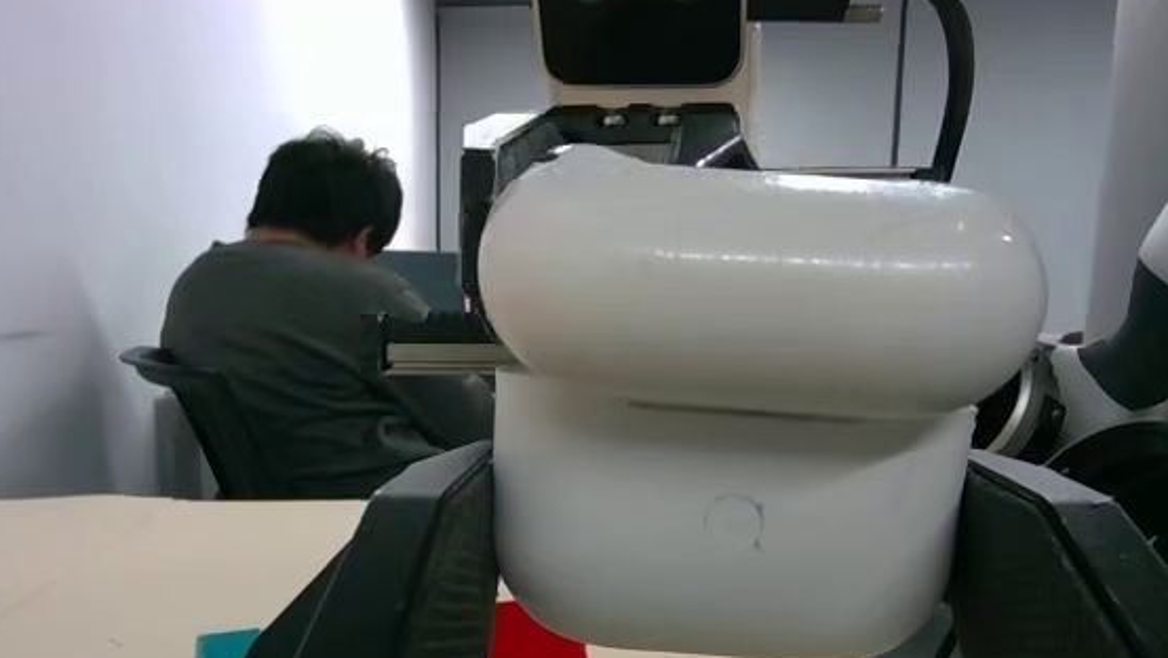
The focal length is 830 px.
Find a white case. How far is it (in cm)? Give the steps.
Pixel: (747, 437)
Endpoints: (721, 655), (774, 173)
Size in pixels = √((774 − 721)² + (655 − 173)²) = 485 px
Physical size ≈ 5.0 cm
Depth = focal length × physical size ÷ size in pixels = 830 × 5.0 ÷ 485 = 8.6 cm
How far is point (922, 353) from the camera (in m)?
0.072
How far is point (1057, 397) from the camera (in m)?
0.328
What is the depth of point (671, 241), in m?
0.072
